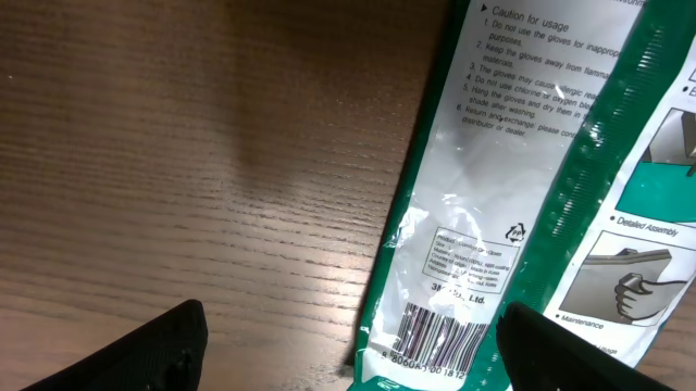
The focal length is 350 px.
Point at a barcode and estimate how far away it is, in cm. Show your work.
Pixel: (438, 342)
Edge pixels: (399, 329), (476, 350)
Size in pixels = √((476 − 399)² + (350 − 329)²) = 80 px
Real size ≈ 3.6 cm
Depth = focal length × real size ÷ size in pixels = 350 × 3.6 ÷ 80 = 15.8 cm
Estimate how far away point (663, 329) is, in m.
0.174
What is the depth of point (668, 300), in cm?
14.7
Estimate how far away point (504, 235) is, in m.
0.139
